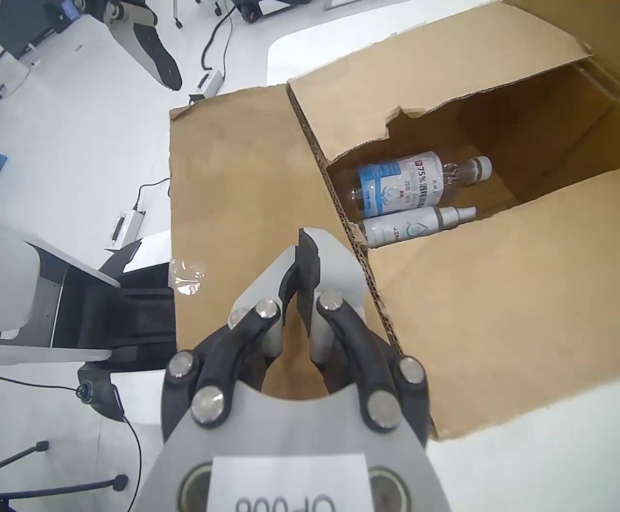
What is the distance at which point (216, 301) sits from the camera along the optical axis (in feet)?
0.463

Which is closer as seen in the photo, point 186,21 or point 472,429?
point 472,429

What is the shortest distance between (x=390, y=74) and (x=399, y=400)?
0.232m

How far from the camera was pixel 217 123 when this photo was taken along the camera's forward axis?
0.208 meters

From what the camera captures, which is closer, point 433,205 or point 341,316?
point 341,316

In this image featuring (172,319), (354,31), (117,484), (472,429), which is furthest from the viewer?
(117,484)

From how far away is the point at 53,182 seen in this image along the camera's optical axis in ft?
4.977

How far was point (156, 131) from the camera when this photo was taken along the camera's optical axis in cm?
144.3

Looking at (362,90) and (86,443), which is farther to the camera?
(86,443)

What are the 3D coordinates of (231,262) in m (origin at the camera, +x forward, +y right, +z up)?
(0.154, -0.044, -0.007)

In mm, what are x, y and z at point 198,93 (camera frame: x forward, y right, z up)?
(1352, -590, 948)

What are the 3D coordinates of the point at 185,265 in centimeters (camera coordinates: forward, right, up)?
(15.8, -7.6, -1.0)

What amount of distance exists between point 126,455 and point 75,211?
1362 millimetres

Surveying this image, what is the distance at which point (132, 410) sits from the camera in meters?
0.598

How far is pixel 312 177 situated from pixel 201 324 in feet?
0.412

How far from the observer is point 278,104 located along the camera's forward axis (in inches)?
8.32

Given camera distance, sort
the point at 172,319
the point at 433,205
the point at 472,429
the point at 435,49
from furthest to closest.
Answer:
the point at 172,319 → the point at 433,205 → the point at 435,49 → the point at 472,429

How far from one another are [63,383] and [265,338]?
1.600m

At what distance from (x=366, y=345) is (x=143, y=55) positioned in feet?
0.778

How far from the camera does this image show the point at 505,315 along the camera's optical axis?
13.1cm

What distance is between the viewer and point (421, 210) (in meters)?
0.266

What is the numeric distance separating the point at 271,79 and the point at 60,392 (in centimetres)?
159.7

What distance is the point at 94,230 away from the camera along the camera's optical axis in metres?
1.298
